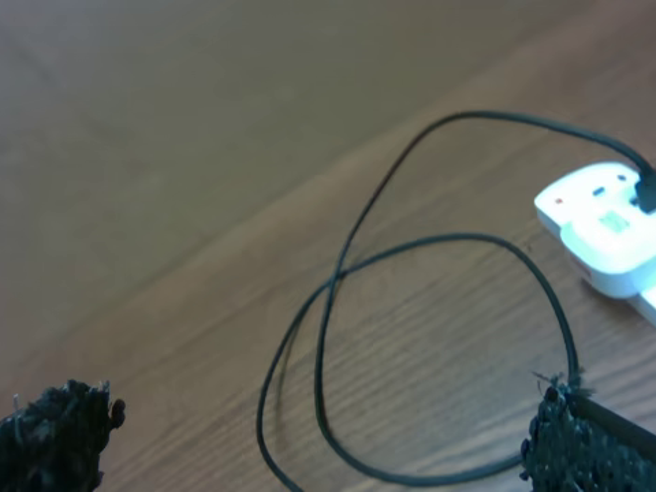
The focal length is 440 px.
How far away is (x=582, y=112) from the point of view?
0.40m

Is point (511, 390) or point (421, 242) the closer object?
point (511, 390)

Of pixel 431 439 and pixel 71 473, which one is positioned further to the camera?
pixel 431 439

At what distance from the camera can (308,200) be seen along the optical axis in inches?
21.40

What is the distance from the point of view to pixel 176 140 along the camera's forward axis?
0.52 metres

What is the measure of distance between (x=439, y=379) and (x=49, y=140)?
1.567 feet

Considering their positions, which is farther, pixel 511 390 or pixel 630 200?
pixel 511 390

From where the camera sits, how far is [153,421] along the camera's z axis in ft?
1.40

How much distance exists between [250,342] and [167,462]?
0.406ft

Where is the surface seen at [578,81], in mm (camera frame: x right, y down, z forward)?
(242, -159, 426)

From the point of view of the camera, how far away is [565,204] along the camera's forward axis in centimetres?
31.1

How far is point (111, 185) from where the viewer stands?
0.53m

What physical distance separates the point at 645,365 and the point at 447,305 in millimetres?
128

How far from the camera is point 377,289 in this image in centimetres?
38.6

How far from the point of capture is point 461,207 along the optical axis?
399 millimetres

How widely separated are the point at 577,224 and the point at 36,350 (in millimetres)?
728

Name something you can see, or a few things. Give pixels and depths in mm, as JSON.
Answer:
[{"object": "black plug", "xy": [651, 193], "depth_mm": 231}]

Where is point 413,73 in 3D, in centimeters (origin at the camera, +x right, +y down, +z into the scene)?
(10.0, -20.3, 52.0)
